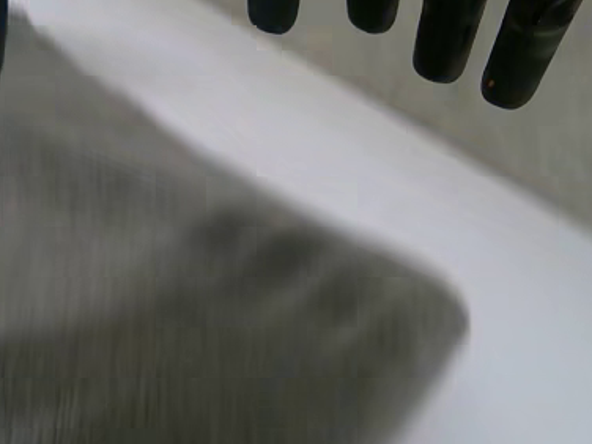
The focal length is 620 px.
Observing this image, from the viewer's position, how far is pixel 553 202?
634 mm

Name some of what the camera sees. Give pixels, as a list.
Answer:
- towel [180, 394]

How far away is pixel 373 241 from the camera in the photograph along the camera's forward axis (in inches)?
18.47

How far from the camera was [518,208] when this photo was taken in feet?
1.993

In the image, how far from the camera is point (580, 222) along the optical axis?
24.60 inches

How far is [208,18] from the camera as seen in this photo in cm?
74.6

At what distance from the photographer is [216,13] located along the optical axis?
776 mm

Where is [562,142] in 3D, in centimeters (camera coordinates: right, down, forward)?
(25.7, -7.6, 62.1)

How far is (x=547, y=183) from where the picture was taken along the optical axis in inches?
24.97

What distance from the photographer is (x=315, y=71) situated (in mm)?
725
